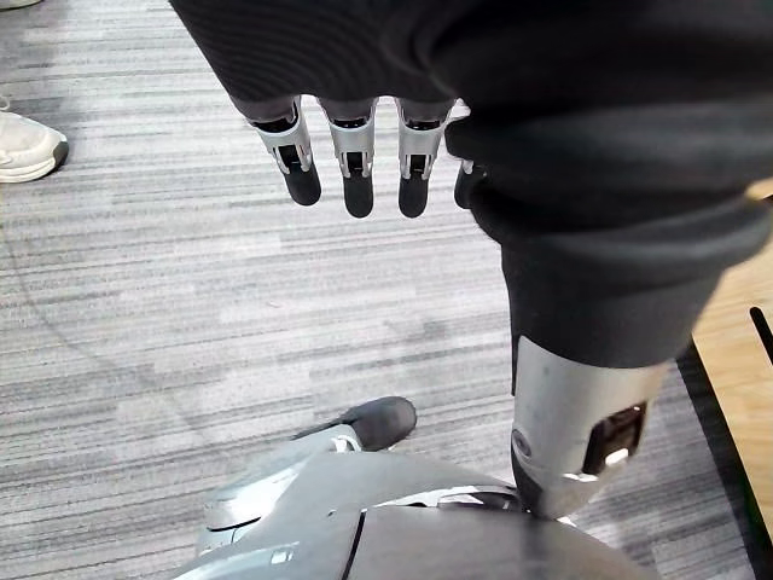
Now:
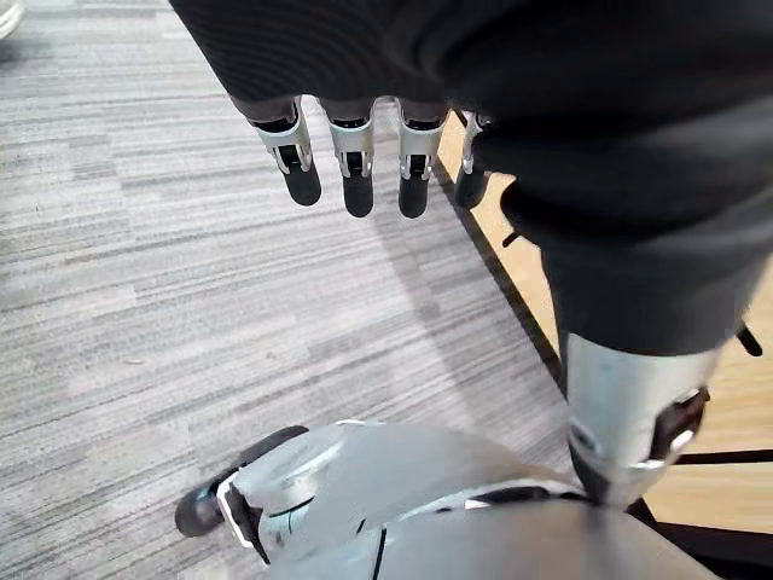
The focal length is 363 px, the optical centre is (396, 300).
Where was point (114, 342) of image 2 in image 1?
[259, 283]
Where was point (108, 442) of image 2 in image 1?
[244, 371]
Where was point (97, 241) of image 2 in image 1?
[256, 189]
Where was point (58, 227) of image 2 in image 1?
[226, 172]
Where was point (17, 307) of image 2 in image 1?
[188, 238]
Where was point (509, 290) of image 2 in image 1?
hidden
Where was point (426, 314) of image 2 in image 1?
hidden
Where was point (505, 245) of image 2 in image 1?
hidden
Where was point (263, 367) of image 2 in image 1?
[379, 333]
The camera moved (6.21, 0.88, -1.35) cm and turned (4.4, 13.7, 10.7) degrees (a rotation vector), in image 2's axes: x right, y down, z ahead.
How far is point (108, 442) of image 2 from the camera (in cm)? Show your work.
Match in image 1: (244, 371)
Lens distortion: small
Without the rotation = (244, 371) rotated by (-4.4, -13.7, -10.7) degrees = (146, 454)
Disparity in x = 146 - 108 = 38 px
Pixels from centre = 146 - 396 = -250 px
Depth = (focal length * move right - pixels from centre * move ahead) / disparity = (363 * 6.21 - (-250) * (-1.35)) / 38 = (2254.23 - 337.5) / 38 = 1916.73 / 38 = 50.4 cm
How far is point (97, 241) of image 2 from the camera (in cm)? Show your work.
Match in image 1: (256, 189)
Lens distortion: small
Without the rotation = (256, 189) rotated by (-4.4, -13.7, -10.7) degrees = (129, 245)
Disparity in x = 129 - 97 = 32 px
Pixels from centre = 129 - 396 = -267 px
Depth = (focal length * move right - pixels from centre * move ahead) / disparity = (363 * 6.21 - (-267) * (-1.35)) / 32 = (2254.23 - 360.45) / 32 = 1893.78 / 32 = 59.2 cm
